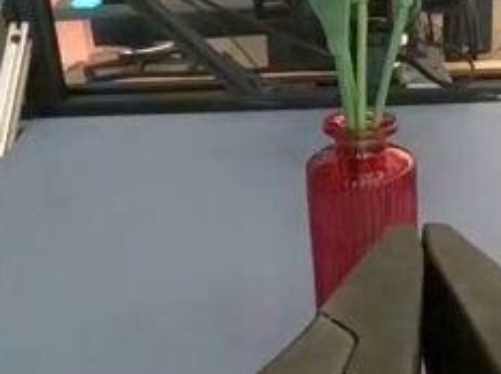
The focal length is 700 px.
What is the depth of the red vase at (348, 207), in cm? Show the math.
True span: about 4.8 cm
Edge pixels: (310, 210), (415, 204)
Span in pixels = sqrt((415 - 310)^2 + (210 - 204)^2) = 105 px
Depth = focal length * true span / span in pixels = 700 * 4.8 / 105 = 32.0 cm
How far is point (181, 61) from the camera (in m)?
0.878
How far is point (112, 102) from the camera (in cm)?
75.5
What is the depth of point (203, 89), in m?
0.782
